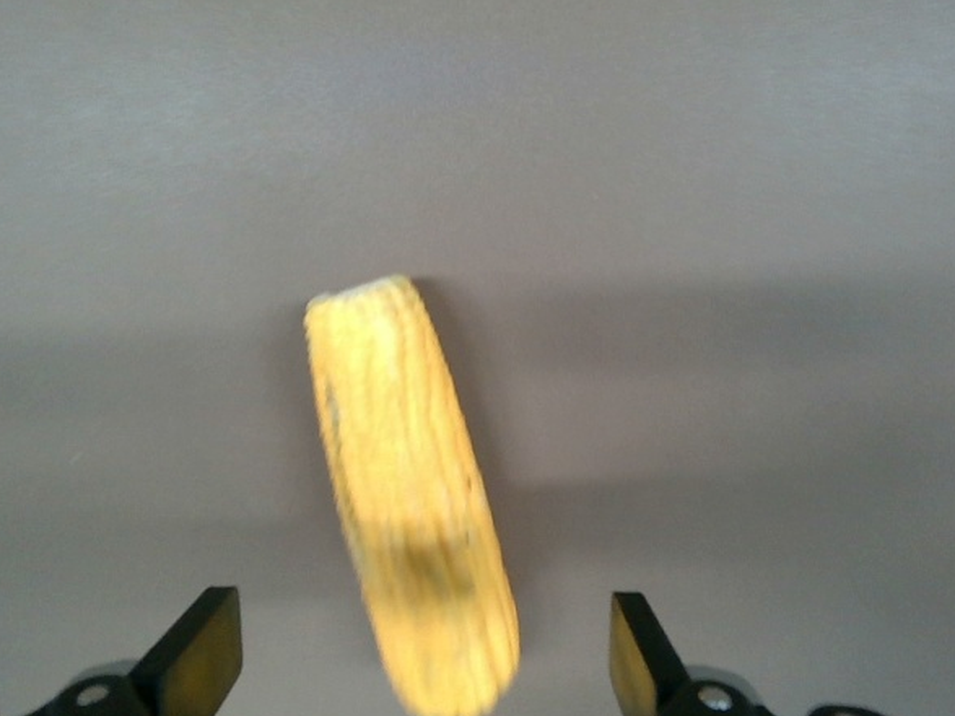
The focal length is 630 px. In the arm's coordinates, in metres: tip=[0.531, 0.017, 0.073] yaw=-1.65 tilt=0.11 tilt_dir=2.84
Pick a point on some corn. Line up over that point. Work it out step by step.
Corn: at (401, 462)
Spot straight below the gripper: (440, 540)
Gap right in the picture ≈ -0.011 m
Gap up in the picture ≈ 0.026 m
Picture right, in the arm's axes = (cos(yaw), sin(yaw)) = (cos(-1.65), sin(-1.65)) = (-0.079, -0.997)
Picture up, in the arm's axes = (-sin(yaw), cos(yaw)) = (0.997, -0.079)
Move = gap right · picture right + gap up · picture up = -0.011 · (-0.079, -0.997) + 0.026 · (0.997, -0.079) = (0.027, 0.009) m
Goal = tip + move = (0.531, 0.017) + (0.027, 0.009) = (0.558, 0.026) m
Distance to move = √(0.027² + 0.009²) = 0.028 m
Lined up before moving (within 0.02 m)? 0.028 ≥ 0.02, so no
